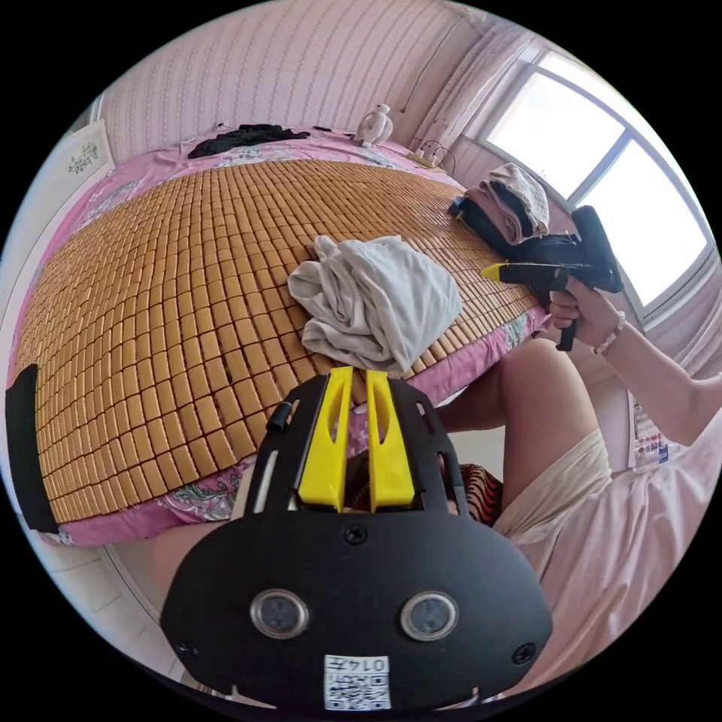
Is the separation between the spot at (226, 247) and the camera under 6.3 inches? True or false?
false

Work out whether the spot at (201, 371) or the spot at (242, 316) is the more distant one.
the spot at (242, 316)

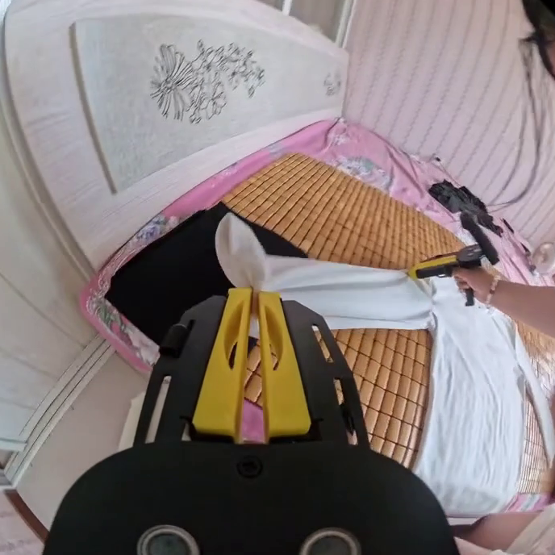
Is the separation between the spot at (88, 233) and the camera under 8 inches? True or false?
false

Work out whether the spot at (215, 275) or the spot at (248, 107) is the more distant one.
the spot at (248, 107)

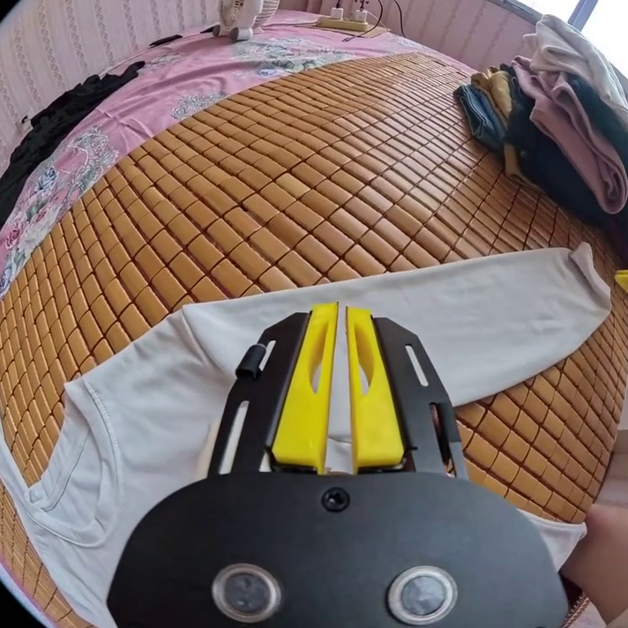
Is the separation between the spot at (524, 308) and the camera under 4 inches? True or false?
false

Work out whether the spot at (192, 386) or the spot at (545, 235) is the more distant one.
the spot at (545, 235)

